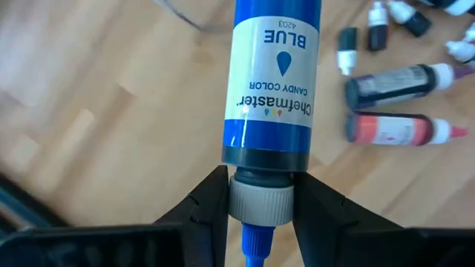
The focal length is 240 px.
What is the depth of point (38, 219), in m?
0.315
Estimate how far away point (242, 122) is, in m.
0.087
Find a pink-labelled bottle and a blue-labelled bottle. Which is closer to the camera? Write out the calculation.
Pink-labelled bottle: at (375, 128), depth ≈ 24.3 cm
Blue-labelled bottle: at (276, 35), depth ≈ 8.4 cm
Depths: 8.4 < 24.3
Closer: blue-labelled bottle
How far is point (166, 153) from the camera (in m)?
0.305
